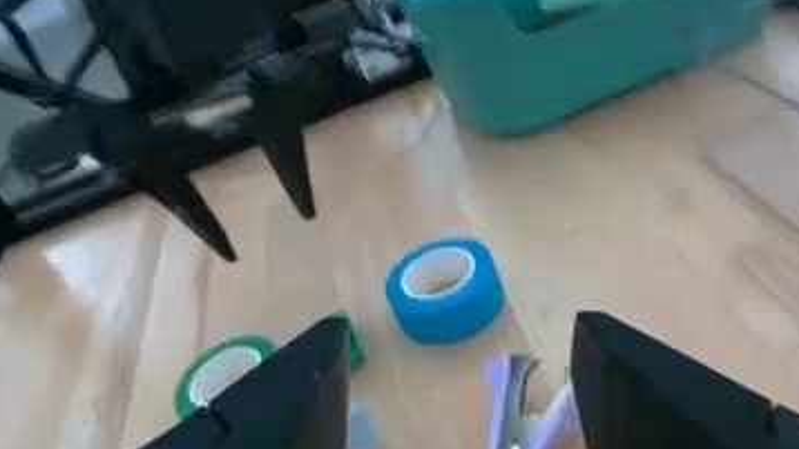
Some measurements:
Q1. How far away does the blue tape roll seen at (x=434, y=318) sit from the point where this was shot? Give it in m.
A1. 0.380 m

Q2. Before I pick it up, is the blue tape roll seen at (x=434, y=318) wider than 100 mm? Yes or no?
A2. no

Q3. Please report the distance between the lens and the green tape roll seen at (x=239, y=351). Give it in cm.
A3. 40.5 cm

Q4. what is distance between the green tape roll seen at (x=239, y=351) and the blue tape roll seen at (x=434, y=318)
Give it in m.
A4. 0.112 m

